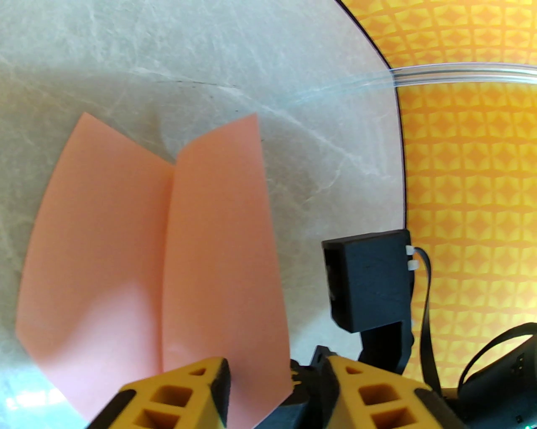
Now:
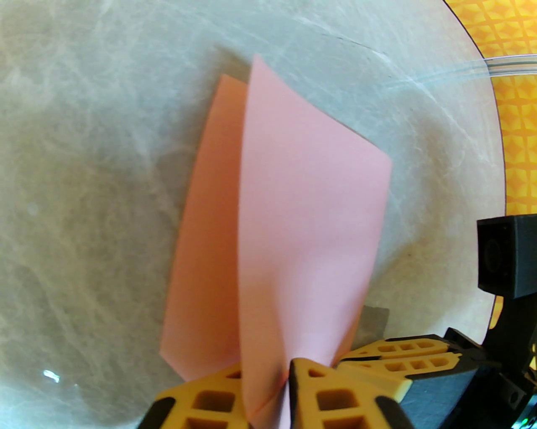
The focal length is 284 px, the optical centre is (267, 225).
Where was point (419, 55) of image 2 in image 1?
[288, 78]
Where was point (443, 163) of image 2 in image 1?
[305, 188]
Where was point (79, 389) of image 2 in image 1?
out of view
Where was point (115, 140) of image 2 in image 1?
out of view
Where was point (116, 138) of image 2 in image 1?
out of view
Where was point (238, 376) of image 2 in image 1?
on the gripper
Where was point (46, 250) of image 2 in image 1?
out of view
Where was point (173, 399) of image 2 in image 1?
on the gripper
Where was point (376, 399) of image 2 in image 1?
on the gripper
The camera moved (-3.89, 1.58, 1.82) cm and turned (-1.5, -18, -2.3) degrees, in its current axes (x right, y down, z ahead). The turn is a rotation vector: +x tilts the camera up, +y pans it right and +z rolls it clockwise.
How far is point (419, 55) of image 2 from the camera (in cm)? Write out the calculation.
Match in image 1: (288, 78)
Lens distortion: too large to triangulate
Depth by eye ≈ 16.6 cm
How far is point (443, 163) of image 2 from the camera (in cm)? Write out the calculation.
Match in image 1: (305, 188)
Lens distortion: too large to triangulate
Depth by eye ≈ 18.4 cm
